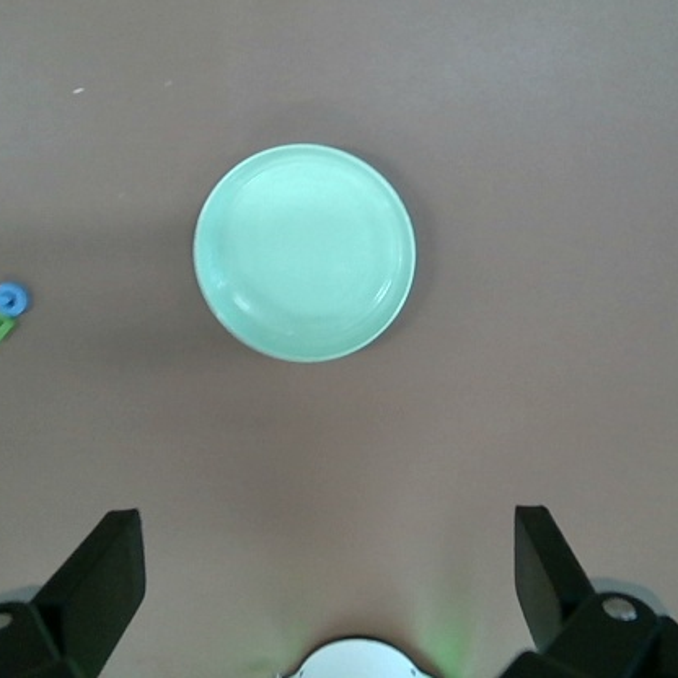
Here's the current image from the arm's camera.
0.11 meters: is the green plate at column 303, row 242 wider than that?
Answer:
Yes.
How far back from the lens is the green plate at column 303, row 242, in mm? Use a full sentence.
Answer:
Relative to the camera, the green plate at column 303, row 242 sits at a depth of 587 millimeters.
